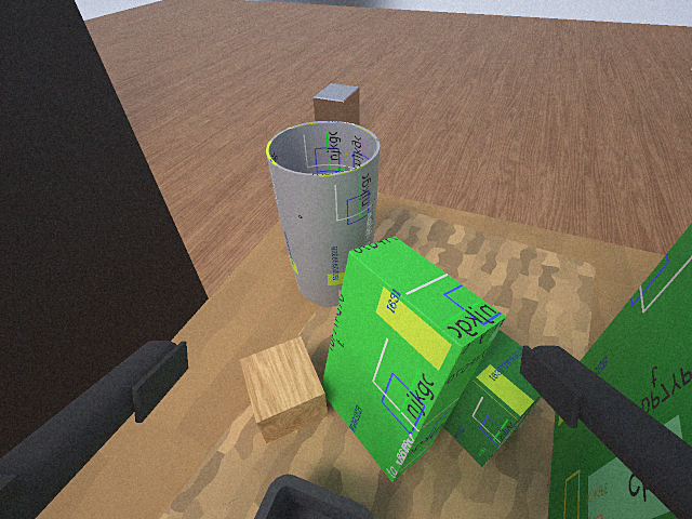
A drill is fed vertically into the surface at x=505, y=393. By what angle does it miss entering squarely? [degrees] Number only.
0
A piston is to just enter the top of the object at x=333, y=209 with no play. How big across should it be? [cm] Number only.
7.3
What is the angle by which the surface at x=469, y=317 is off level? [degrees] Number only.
14
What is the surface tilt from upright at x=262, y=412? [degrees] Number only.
89
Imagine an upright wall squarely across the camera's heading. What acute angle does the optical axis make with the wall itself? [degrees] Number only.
46
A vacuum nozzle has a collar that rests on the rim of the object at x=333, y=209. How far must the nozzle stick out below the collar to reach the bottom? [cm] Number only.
12.7
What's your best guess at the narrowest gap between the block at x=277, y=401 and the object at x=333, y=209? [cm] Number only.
5.2
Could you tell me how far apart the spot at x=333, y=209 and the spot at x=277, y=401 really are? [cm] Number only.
12.5
